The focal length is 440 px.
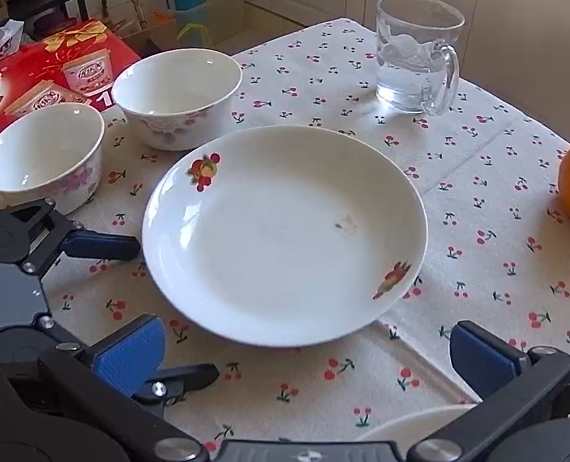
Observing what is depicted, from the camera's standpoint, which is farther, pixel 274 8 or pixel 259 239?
pixel 274 8

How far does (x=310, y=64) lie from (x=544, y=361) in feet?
1.398

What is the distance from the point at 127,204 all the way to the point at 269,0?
1.531 metres

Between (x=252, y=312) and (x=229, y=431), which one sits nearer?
(x=229, y=431)

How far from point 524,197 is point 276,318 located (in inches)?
8.91

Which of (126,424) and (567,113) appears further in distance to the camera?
(567,113)

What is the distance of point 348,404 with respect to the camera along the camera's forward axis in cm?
22.9

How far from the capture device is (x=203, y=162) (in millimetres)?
318

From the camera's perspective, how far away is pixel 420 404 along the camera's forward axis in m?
0.227

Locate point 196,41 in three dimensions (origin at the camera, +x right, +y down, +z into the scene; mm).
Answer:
(-299, -628, 1363)

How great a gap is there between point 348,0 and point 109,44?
0.974m

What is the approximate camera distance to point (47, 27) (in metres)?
1.247

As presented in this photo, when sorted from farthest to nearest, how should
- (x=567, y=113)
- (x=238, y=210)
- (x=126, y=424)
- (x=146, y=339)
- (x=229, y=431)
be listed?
(x=567, y=113), (x=238, y=210), (x=229, y=431), (x=146, y=339), (x=126, y=424)

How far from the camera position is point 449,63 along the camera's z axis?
321 mm

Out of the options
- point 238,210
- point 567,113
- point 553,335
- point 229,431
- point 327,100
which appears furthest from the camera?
point 567,113

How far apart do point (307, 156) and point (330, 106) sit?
0.100 m

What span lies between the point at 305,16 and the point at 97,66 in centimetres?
115.6

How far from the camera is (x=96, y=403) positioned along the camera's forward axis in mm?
69

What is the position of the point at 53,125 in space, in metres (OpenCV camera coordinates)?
(-0.199, -0.089, 0.335)

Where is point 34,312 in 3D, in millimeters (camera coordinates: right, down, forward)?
(-120, 39, 186)

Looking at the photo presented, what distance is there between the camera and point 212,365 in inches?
9.36

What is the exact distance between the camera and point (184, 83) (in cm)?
38.2

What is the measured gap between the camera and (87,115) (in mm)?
326
